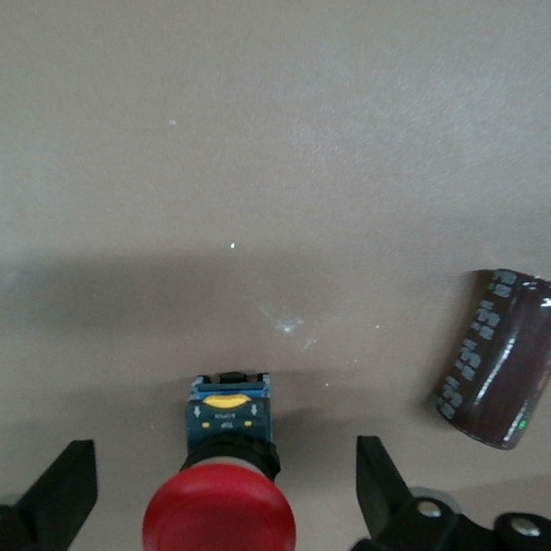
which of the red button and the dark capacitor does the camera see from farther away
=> Between the red button and the dark capacitor, the object deeper in the scene is the dark capacitor.
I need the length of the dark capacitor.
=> Measured along its longest side, the dark capacitor is about 6.3 cm.
